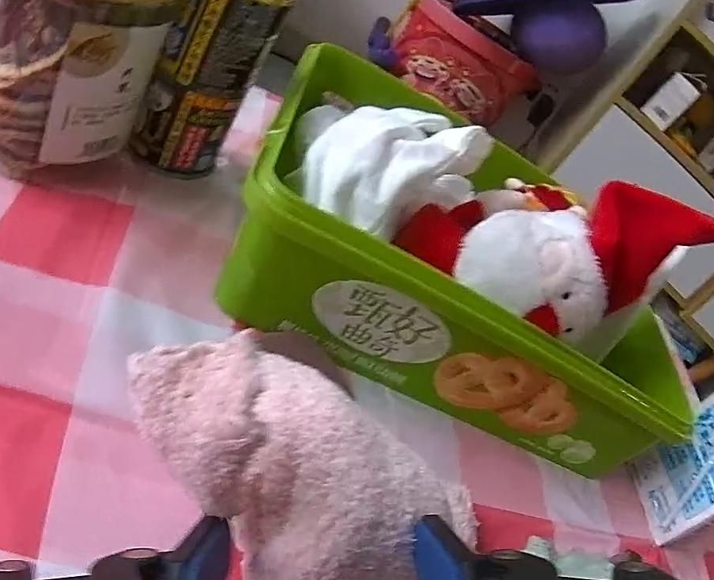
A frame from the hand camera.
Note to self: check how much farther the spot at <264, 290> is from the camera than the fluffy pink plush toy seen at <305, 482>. 3.5 inches.
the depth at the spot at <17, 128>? 8.7 inches.
